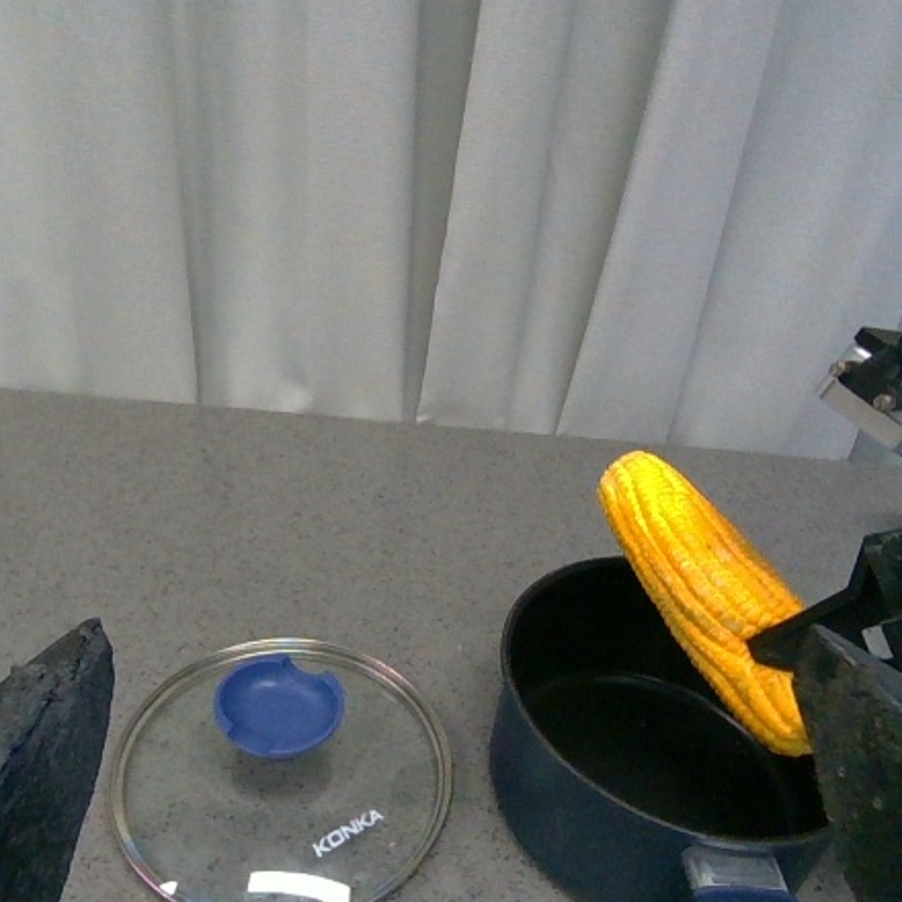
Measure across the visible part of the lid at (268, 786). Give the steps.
Real size ≈ 16.6 cm
Opposite edges: (111, 786), (449, 786)
Size in pixels = 449 − 111 = 338 px
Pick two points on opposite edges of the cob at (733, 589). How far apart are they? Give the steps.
Real size ≈ 5.1 cm
Opposite edges: (675, 634), (768, 564)
Size in pixels = √((768 − 675)² + (634 − 564)²) = 116 px
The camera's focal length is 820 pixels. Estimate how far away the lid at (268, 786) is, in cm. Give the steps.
Distance = focal length × real size ÷ size in pixels = 820 × 16.6 ÷ 338 = 40.3 cm
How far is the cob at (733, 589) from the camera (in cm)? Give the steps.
Distance = focal length × real size ÷ size in pixels = 820 × 5.1 ÷ 116 = 36.1 cm
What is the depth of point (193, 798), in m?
0.396
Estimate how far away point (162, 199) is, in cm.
63.2
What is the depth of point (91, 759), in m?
0.092
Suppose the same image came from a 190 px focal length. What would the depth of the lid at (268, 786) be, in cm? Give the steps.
Distance = focal length × real size ÷ size in pixels = 190 × 16.6 ÷ 338 = 9.3 cm
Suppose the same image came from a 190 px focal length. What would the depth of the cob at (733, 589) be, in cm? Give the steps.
Distance = focal length × real size ÷ size in pixels = 190 × 5.1 ÷ 116 = 8.4 cm
